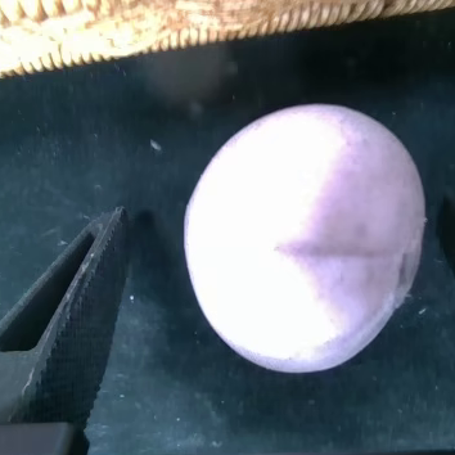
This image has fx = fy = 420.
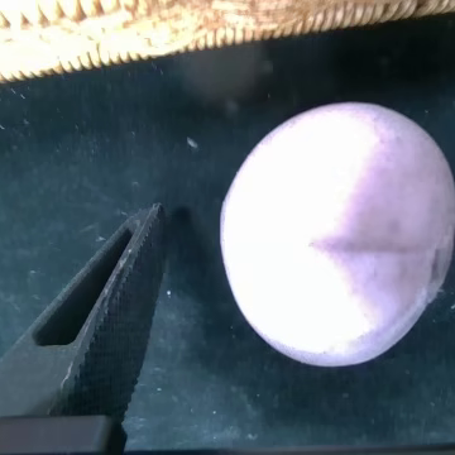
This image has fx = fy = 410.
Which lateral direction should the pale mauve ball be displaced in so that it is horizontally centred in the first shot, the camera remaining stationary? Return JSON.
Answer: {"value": "left"}
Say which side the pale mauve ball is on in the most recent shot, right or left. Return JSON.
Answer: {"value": "right"}
